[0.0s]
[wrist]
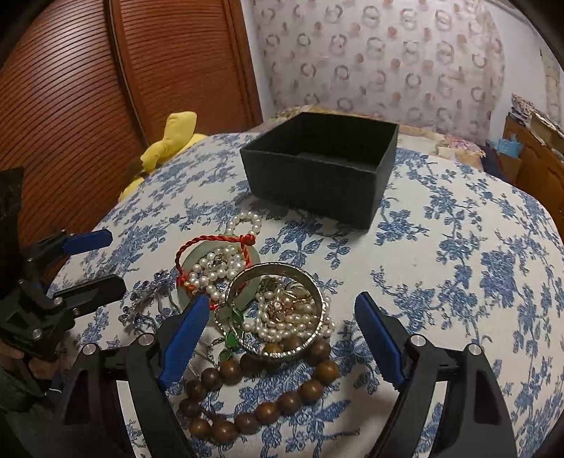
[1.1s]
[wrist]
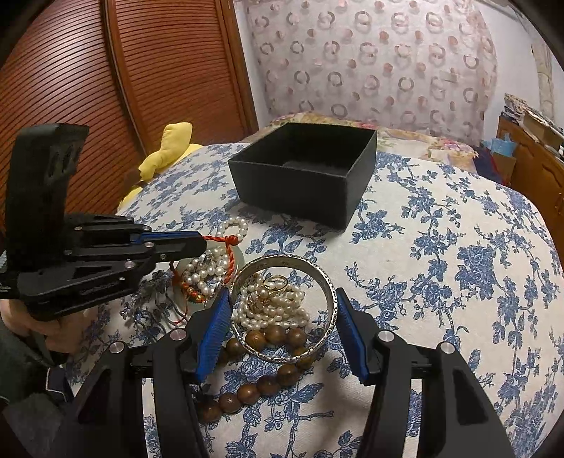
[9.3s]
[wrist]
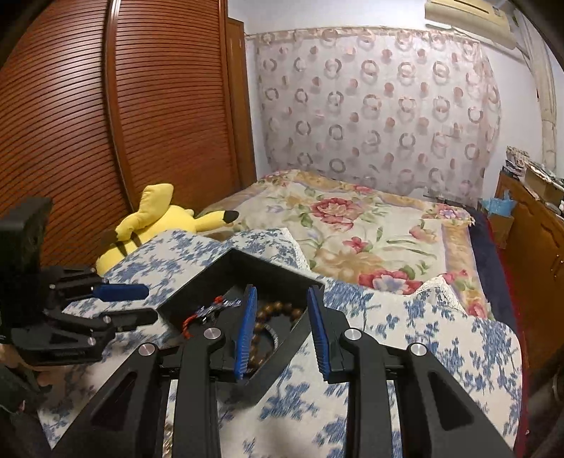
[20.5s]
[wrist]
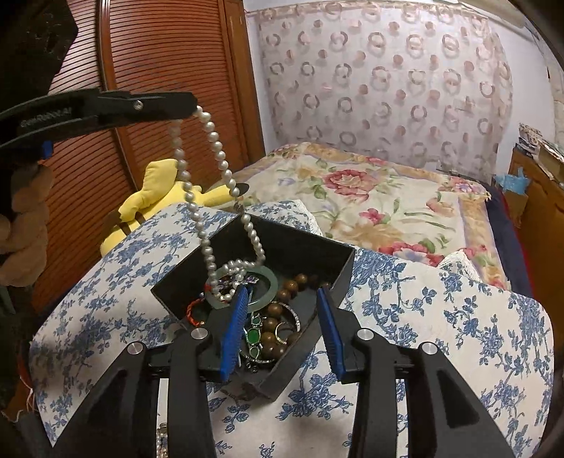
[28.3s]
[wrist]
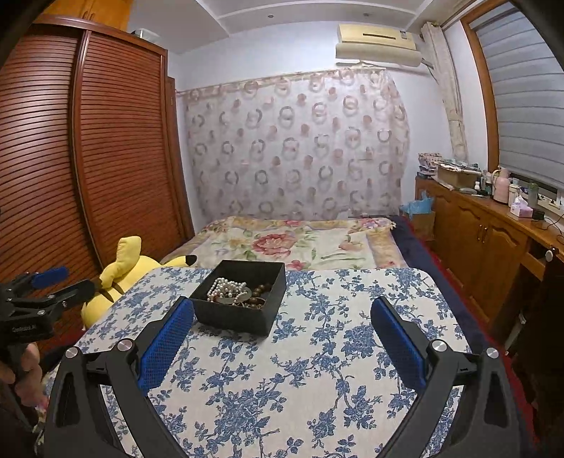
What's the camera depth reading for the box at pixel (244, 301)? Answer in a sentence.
From the lens, the box at pixel (244, 301) is about 36.0 cm away.
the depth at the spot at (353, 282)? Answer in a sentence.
From the viewpoint of this photo, the spot at (353, 282) is 40.1 cm away.
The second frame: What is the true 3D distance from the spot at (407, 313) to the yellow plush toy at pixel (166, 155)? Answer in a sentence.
The actual distance between the spot at (407, 313) and the yellow plush toy at pixel (166, 155) is close to 71.5 cm.
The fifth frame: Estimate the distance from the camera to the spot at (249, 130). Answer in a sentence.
The spot at (249, 130) has a depth from the camera of 205.6 cm.
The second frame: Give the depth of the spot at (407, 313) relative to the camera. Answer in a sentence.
The distance between the lens and the spot at (407, 313) is 12.8 cm.
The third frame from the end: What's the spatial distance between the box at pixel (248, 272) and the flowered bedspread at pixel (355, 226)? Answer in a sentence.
The 3D distance between the box at pixel (248, 272) and the flowered bedspread at pixel (355, 226) comes to 76.7 cm.
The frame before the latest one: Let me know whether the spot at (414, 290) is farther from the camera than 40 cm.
no
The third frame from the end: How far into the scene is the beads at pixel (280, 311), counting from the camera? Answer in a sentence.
Measured from the camera, the beads at pixel (280, 311) are 24.1 cm away.
